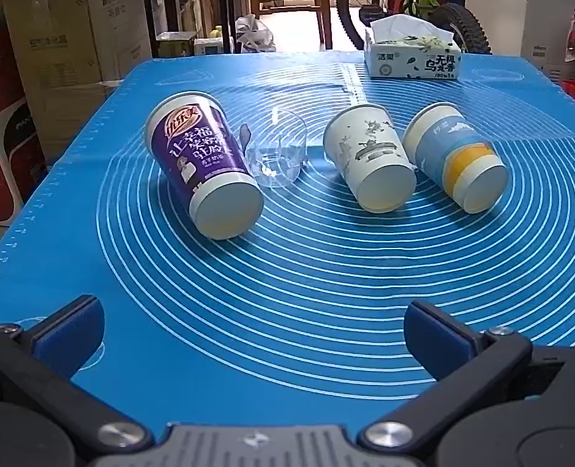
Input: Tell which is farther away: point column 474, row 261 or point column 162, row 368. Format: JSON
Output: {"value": "point column 474, row 261"}
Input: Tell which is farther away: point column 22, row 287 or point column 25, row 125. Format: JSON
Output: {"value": "point column 25, row 125"}
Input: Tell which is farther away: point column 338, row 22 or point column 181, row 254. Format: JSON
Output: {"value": "point column 338, row 22"}
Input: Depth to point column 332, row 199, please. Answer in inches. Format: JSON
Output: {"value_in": 15.3}
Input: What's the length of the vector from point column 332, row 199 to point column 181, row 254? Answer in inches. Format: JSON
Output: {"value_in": 5.3}
